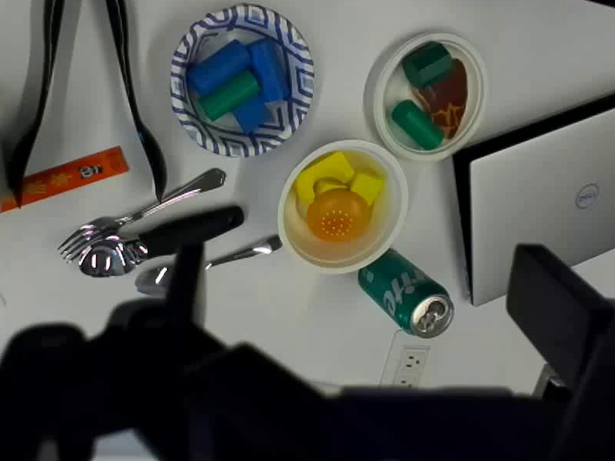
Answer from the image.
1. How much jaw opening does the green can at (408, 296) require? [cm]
About 6.4 centimetres across.
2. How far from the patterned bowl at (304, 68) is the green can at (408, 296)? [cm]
Close to 27.5 centimetres.
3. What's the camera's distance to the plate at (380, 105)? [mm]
643 millimetres.
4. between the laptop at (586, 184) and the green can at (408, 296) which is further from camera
I think the laptop.
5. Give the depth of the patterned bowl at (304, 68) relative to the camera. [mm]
The depth is 583 millimetres.
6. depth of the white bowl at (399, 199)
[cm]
I'd estimate 64.0 centimetres.
